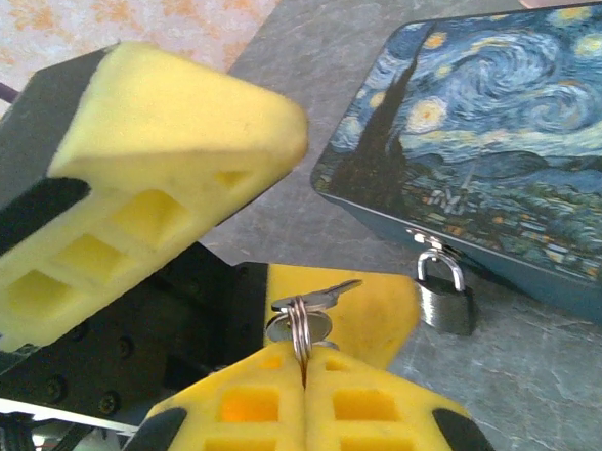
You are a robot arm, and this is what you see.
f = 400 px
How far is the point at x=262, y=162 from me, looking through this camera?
It's roughly 6.8 centimetres from the lens.

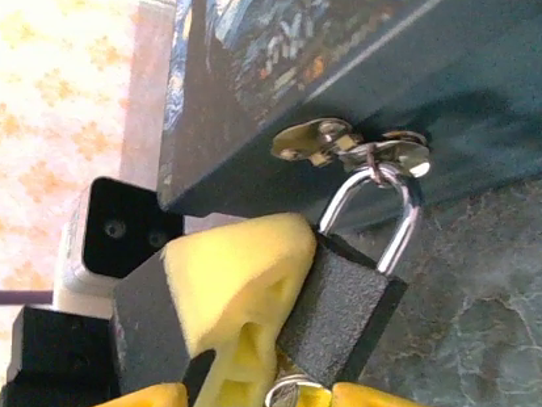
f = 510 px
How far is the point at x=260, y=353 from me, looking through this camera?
It's roughly 11.6 centimetres from the lens.

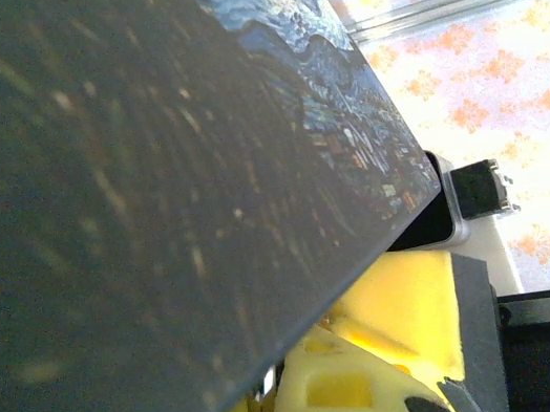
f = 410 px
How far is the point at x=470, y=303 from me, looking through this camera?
It's roughly 11.1 centimetres from the lens.

